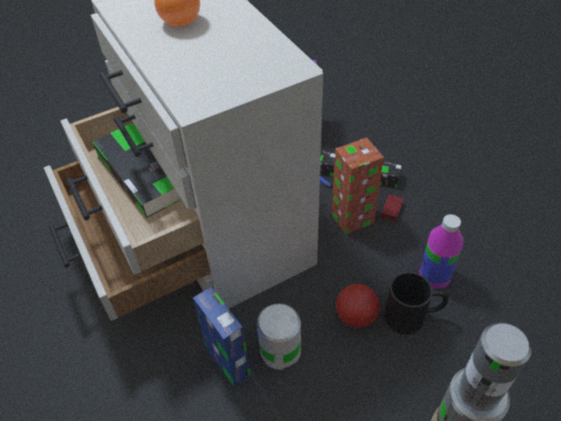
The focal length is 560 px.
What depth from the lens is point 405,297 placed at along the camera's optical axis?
42.87 inches

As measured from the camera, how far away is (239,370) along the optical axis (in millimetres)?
968

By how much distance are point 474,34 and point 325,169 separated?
751mm

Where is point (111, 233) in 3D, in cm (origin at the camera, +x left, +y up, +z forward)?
(32.8, -4.4, 109.8)

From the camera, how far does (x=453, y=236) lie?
101.9 cm

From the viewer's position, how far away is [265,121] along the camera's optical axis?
0.815 m

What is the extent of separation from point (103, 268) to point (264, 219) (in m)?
0.321

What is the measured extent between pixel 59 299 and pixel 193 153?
0.537 m

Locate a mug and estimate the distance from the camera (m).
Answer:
(412, 295), 1.078 m

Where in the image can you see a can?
(494,366)

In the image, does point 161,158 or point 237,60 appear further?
point 161,158

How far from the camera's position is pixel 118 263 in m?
1.050

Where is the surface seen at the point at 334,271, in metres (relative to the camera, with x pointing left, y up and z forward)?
(-0.111, -0.124, 1.154)

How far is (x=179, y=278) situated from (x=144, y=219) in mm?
121

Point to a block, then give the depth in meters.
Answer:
(392, 208), 1.238 meters

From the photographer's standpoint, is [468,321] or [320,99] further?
[468,321]

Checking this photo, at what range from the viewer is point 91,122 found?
109.6cm

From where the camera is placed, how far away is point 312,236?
42.75 inches

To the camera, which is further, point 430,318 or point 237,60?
point 430,318

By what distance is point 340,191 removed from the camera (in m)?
1.156

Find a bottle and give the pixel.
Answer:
(442, 252)
